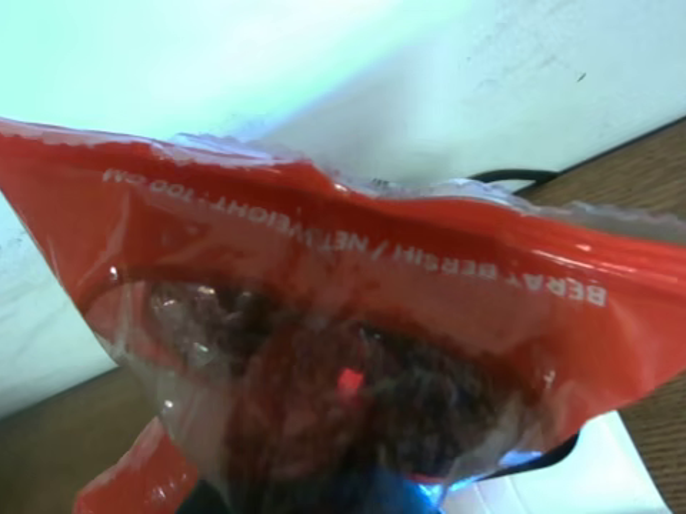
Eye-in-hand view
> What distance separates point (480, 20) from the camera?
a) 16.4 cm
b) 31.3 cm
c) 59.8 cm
a
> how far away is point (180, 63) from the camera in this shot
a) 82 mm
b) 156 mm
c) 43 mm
b
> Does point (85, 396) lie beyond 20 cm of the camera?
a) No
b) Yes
b
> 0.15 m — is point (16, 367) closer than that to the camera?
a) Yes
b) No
b
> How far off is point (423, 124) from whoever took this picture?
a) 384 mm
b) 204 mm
b
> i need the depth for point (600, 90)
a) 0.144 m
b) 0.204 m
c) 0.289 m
b
